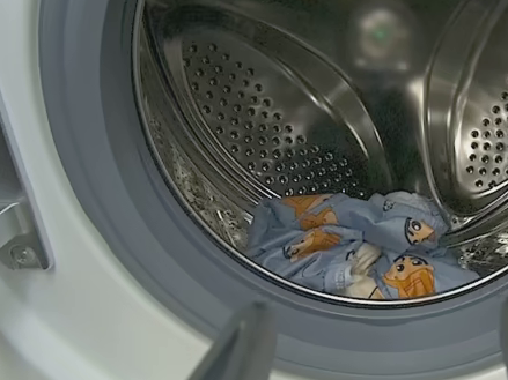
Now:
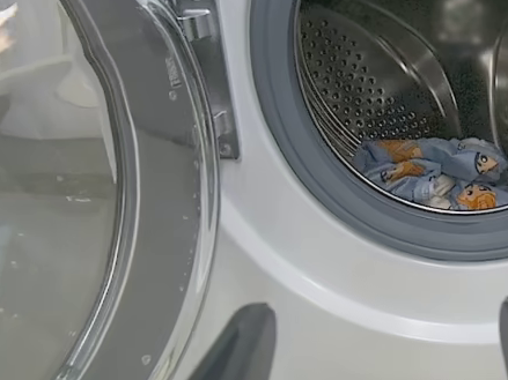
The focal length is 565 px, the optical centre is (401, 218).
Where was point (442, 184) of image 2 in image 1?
[364, 256]
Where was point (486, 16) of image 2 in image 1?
[413, 38]
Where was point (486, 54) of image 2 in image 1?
[415, 84]
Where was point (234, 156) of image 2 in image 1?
[41, 263]
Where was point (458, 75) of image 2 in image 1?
[382, 109]
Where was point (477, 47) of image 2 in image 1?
[404, 75]
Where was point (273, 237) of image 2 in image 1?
[118, 370]
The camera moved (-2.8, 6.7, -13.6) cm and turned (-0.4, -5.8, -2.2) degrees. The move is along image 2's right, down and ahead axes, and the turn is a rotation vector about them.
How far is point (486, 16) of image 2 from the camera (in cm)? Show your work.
Match in image 1: (413, 38)
Lens distortion: small
With the camera's turn undone = (413, 38) rotated by (0.4, 5.8, 2.2) degrees = (478, 34)
Disparity in y = 34 - 16 = 18 px
Pixels from centre = 34 - 218 = -184 px
Depth = (focal length * move down - pixels from centre * move ahead) / disparity = (565 * 6.7 - (-184) * (-13.6)) / 18 = (3785.5 - 2502.4) / 18 = 1283.1 / 18 = 71.3 cm
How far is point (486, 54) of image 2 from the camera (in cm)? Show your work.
Match in image 1: (415, 84)
Lens distortion: small
With the camera's turn undone = (415, 84) rotated by (0.4, 5.8, 2.2) degrees = (478, 80)
Disparity in y = 80 - 54 = 26 px
Pixels from centre = 80 - 218 = -138 px
Depth = (focal length * move down - pixels from centre * move ahead) / disparity = (565 * 6.7 - (-138) * (-13.6)) / 26 = (3785.5 - 1876.8) / 26 = 1908.7 / 26 = 73.4 cm
